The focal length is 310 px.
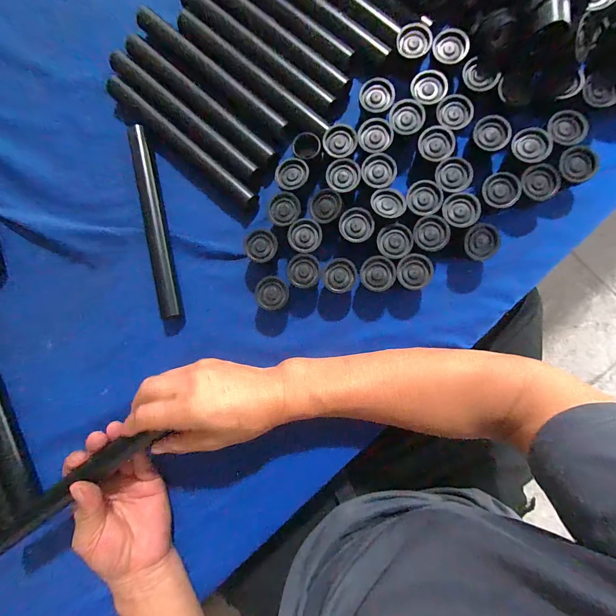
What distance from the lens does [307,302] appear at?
13.80 inches

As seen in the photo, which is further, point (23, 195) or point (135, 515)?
point (23, 195)

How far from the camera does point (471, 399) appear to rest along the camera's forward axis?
268 mm

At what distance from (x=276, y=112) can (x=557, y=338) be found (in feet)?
3.381

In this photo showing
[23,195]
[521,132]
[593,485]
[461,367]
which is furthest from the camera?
[23,195]

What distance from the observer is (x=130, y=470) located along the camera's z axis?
32.0cm

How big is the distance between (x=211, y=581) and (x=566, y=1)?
642 millimetres

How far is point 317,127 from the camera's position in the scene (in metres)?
0.334

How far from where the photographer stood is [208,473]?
34.1 centimetres

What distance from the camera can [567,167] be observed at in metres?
0.301

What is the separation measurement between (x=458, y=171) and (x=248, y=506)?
0.418 meters

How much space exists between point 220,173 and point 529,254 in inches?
13.59

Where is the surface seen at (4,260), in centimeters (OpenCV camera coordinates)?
(-36.6, -5.7, 37.8)

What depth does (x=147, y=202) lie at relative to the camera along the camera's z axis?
0.354m

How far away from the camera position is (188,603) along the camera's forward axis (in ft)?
1.035

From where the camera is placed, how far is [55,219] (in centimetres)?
38.1

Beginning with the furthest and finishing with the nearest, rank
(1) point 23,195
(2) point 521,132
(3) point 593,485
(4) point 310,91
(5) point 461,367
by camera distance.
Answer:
(1) point 23,195
(4) point 310,91
(2) point 521,132
(5) point 461,367
(3) point 593,485

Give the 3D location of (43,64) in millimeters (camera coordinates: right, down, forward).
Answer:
(-340, -313, 403)

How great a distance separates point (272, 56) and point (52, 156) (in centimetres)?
29.7

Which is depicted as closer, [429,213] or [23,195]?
[429,213]

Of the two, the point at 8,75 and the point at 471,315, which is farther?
the point at 8,75

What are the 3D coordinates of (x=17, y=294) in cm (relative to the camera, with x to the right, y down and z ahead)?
(-34.6, -1.6, 37.3)

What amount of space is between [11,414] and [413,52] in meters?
0.593
